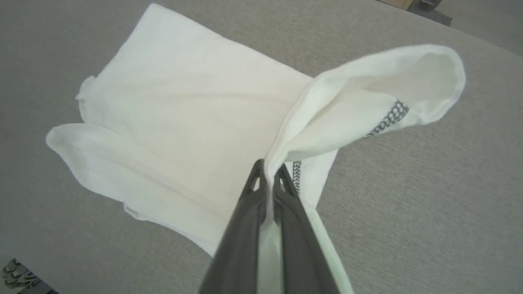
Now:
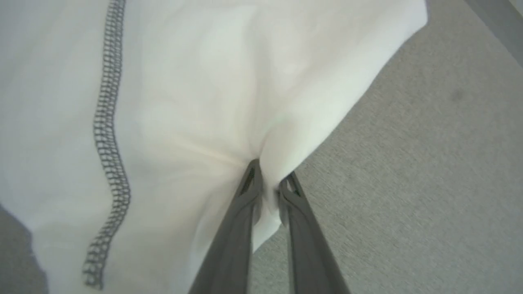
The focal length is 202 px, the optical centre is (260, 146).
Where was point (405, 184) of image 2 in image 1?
[383, 171]
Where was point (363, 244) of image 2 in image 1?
[361, 222]
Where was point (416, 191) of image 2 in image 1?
[395, 175]
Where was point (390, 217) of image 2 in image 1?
[378, 198]
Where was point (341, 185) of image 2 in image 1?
[332, 182]
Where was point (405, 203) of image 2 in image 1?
[388, 185]
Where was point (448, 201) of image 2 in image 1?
[430, 178]
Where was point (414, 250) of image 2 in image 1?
[409, 221]
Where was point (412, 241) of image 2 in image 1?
[404, 214]
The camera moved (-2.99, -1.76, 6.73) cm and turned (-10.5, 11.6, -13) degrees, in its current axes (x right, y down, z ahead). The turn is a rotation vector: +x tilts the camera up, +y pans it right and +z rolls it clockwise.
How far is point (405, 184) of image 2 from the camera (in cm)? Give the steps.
Same point in image 1: (383, 171)
Lens distortion: small
Without the rotation = (383, 171) rotated by (10.5, -11.6, 13) degrees = (328, 153)
Shift in x = 328 − 405 = -77 px
Pixels from centre = 328 − 260 = 68 px
Depth = (focal length × move right − pixels from centre × move ahead) ÷ shift = (202 × (-2.99) − 68 × 6.73) ÷ (-77) = (-603.98 − 457.64) ÷ (-77) = -1061.62 ÷ (-77) = 13.8 cm
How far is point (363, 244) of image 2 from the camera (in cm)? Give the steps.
Same point in image 1: (361, 222)
Lens distortion: small
Without the rotation = (361, 222) rotated by (10.5, -11.6, 13) degrees = (297, 192)
Shift in x = 297 − 363 = -66 px
Pixels from centre = 297 − 260 = 37 px
Depth = (focal length × move right − pixels from centre × move ahead) ÷ shift = (202 × (-2.99) − 37 × 6.73) ÷ (-66) = (-603.98 − 249.01) ÷ (-66) = -852.99 ÷ (-66) = 12.9 cm
